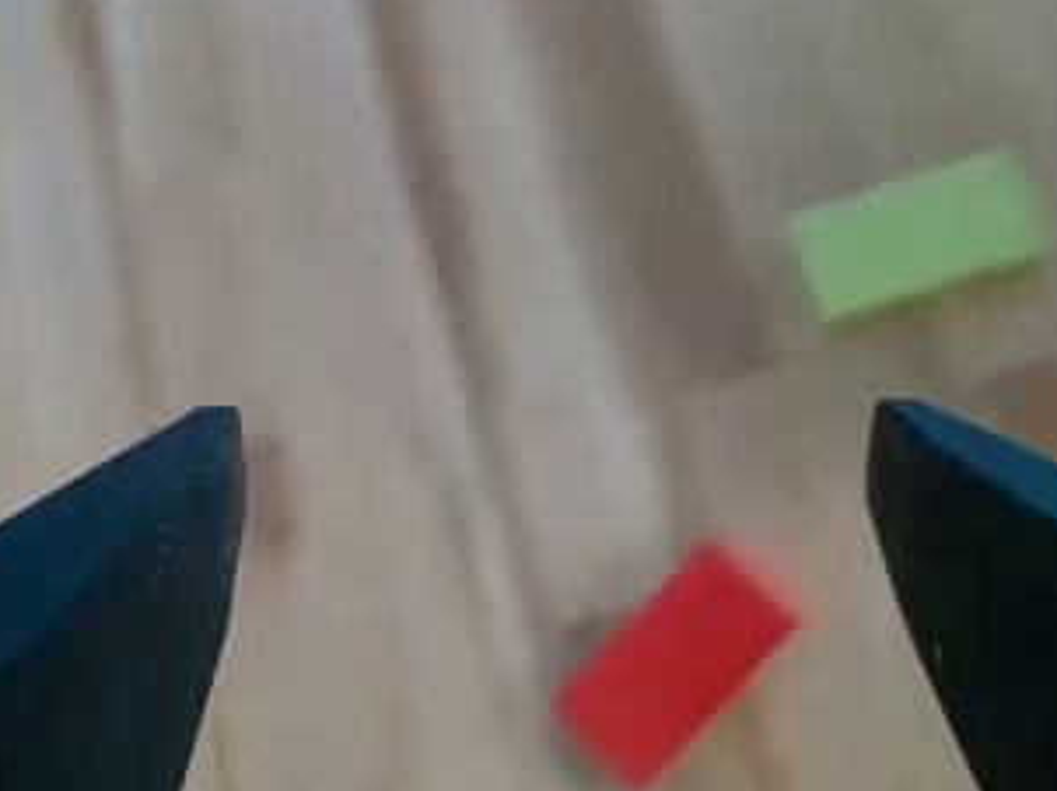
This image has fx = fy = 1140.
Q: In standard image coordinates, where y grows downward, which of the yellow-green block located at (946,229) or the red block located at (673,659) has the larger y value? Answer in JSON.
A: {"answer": "the red block"}
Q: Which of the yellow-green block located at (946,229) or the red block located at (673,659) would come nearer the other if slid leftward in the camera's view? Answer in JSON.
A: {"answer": "the yellow-green block"}
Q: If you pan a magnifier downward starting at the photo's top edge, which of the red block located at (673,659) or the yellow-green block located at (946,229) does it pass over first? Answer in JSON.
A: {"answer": "the yellow-green block"}
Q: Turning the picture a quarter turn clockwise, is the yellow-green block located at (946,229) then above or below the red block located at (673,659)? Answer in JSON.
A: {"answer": "below"}
